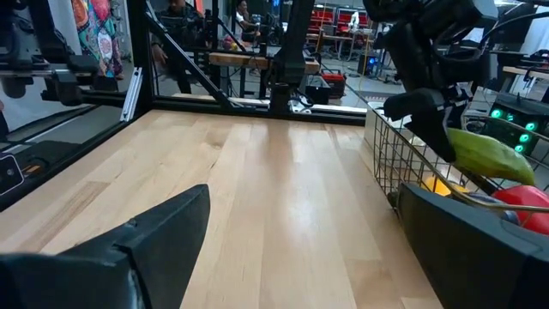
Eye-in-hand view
(1) At what distance from the camera does the spot at [153, 224] appear?
(1) 5.1cm
(2) 7.3cm
(3) 10.3cm
Solution: (2)
(2) The spot at [470, 142] and the spot at [412, 205]: which is further from the camera?
(1) the spot at [470, 142]
(2) the spot at [412, 205]
Solution: (1)
(3) how far is the spot at [470, 142] from the spot at [176, 112] in real life
(1) 34.8cm
(2) 60.4cm
Solution: (2)
(4) The spot at [531, 38] and the spot at [333, 147]: which of them is farther from the lens?
(1) the spot at [531, 38]
(2) the spot at [333, 147]
Solution: (1)
(5) What's the straight distance from the spot at [333, 147] over to the spot at [111, 106]?
(1) 15.6cm
(2) 53.6cm
(3) 28.9cm
Solution: (2)
(6) What's the distance to the spot at [176, 112] from the camera position?
(1) 33.0cm
(2) 145.2cm
(3) 69.2cm
Solution: (3)
(7) please estimate depth for the spot at [111, 106]
(1) 34.8cm
(2) 67.1cm
Solution: (2)
